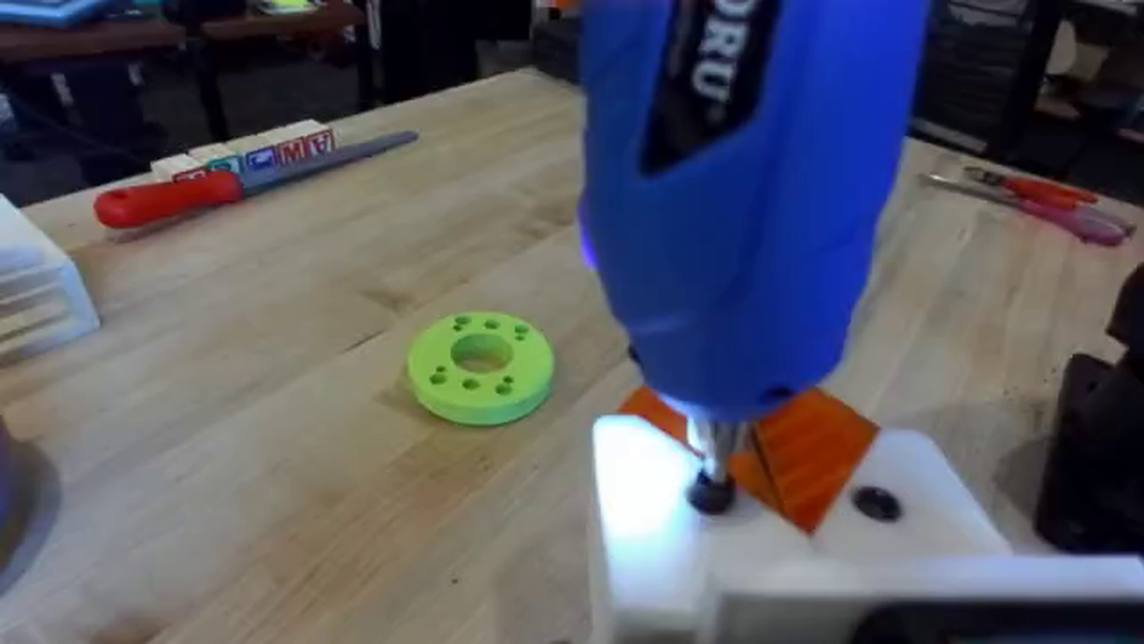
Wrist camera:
<question>Before the grasp: does the green disc fit within a 40 millimeters grip aperture? Write 1 for yes and 0 for no.</question>
<answer>0</answer>
<question>What's the distance from my viewpoint to the green disc in millimeters?</question>
<answer>413</answer>
